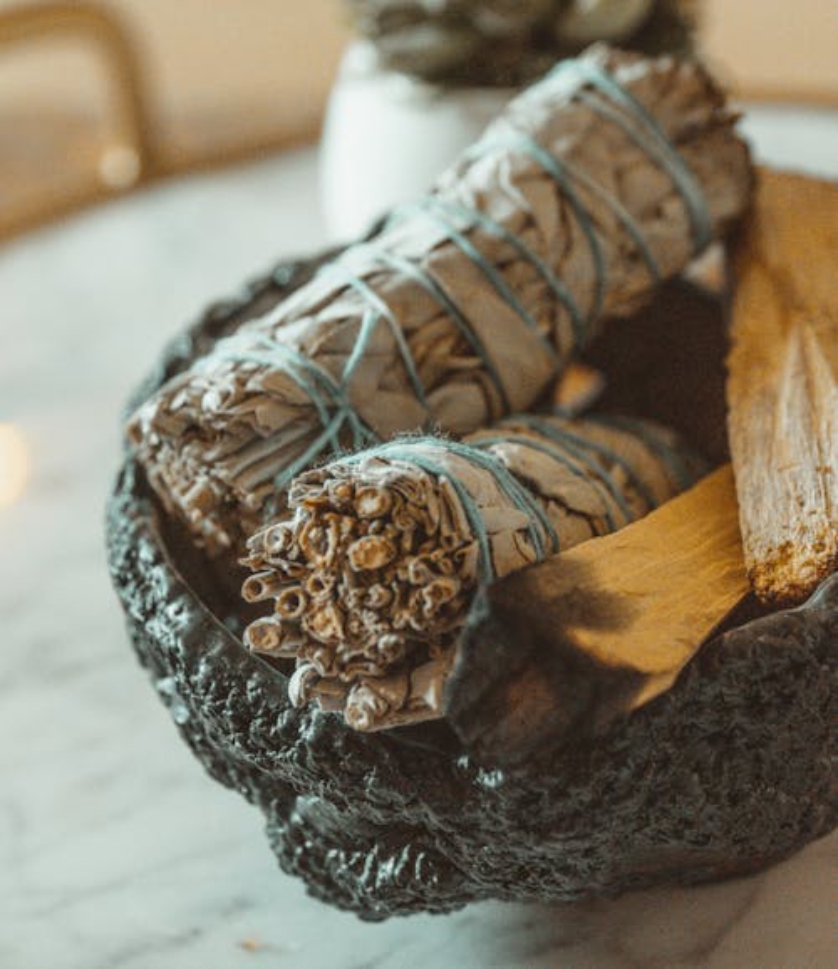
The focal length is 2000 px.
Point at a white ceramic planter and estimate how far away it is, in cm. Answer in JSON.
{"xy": [391, 138], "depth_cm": 42.5}
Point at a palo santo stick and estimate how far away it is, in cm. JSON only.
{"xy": [597, 627], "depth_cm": 26.1}
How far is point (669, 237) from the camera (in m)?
0.338
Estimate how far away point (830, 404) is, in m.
0.305
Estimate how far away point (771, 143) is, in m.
0.492
